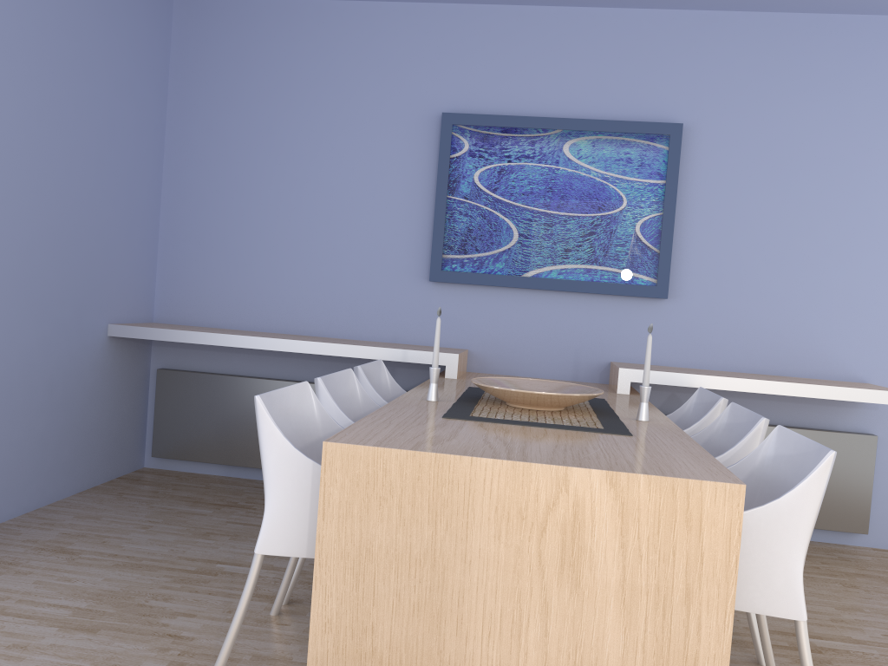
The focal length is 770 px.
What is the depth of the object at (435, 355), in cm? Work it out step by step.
Edge pixels: (439, 308), (432, 401)
True size ≈ 34.5 cm
Size in the image = sqrt((439 - 432)^2 + (401 - 308)^2) = 93 px
Depth = focal length * true size / size in the image = 770 * 34.5 / 93 = 285.6 cm
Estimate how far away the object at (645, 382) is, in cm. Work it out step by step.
Edge pixels: (650, 324), (642, 421)
True size ≈ 34.5 cm
Size in the image = sqrt((650 - 642)^2 + (421 - 324)^2) = 97 px
Depth = focal length * true size / size in the image = 770 * 34.5 / 97 = 273.9 cm
